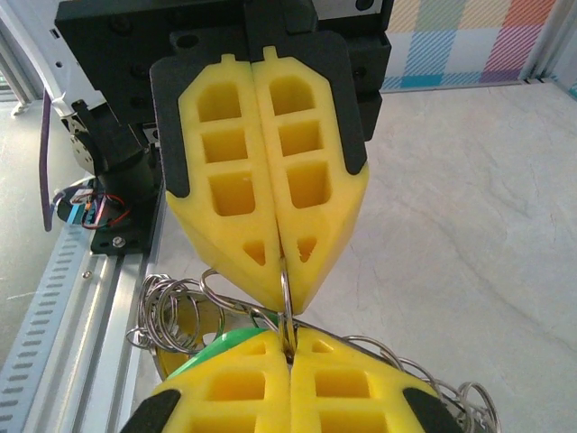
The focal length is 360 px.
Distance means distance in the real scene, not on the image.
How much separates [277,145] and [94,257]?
40.2 centimetres

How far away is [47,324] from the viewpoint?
36.0 cm

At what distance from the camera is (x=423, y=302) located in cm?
36.9

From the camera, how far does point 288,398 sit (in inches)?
2.42

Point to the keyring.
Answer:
(285, 287)

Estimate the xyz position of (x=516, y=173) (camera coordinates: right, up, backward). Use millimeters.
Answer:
(331, 63, -502)

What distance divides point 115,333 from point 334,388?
34.3cm

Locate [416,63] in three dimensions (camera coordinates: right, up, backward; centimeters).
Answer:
(27.0, 31.3, -71.5)

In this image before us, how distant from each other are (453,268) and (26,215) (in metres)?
0.540

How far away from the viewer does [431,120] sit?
0.595 metres

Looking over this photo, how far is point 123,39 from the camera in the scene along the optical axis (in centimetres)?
10.2

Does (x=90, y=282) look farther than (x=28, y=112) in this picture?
No

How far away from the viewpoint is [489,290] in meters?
0.377

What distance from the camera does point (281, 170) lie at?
3.40 inches

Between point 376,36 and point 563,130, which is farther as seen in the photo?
point 563,130

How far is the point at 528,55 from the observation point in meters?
0.729

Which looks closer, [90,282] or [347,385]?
[347,385]

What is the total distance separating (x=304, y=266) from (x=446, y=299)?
13.36 inches
